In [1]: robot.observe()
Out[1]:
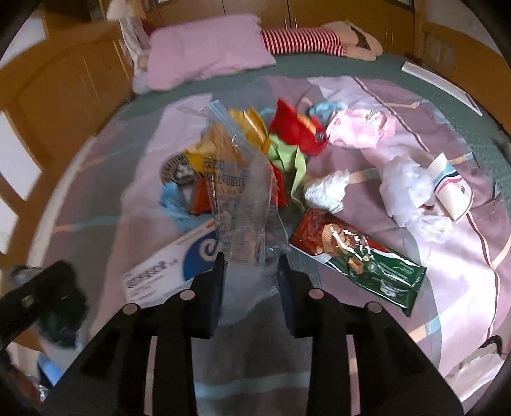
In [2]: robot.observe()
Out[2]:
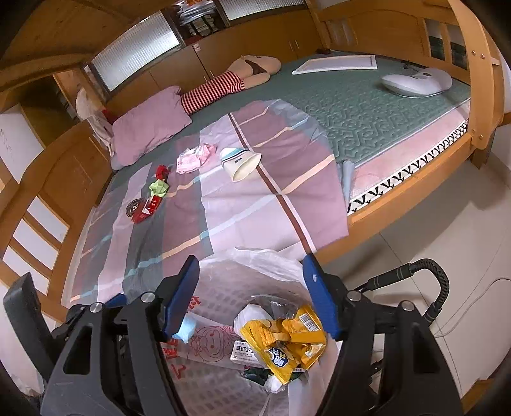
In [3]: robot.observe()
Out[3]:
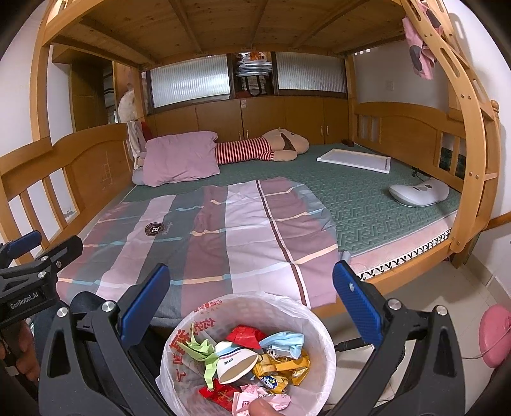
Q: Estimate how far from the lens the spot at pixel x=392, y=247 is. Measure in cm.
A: About 46.4 cm from the camera.
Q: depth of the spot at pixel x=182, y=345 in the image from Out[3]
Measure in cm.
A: It's 27.4 cm away.
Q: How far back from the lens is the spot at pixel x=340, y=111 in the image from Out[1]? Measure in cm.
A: Around 23.5 cm.
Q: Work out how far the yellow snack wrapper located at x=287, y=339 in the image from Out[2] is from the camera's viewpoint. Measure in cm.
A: 23.5 cm.
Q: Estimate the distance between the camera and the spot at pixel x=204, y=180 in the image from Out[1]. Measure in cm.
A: Its depth is about 22.9 cm.
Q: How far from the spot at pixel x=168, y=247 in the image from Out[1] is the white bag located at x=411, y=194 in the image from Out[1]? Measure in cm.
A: My estimate is 24.1 cm.
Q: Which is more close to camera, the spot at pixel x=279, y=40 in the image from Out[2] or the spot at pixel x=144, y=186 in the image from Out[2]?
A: It looks like the spot at pixel x=144, y=186 in the image from Out[2] is nearer.
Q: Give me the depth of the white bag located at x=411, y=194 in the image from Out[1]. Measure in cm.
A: 14.7 cm from the camera.
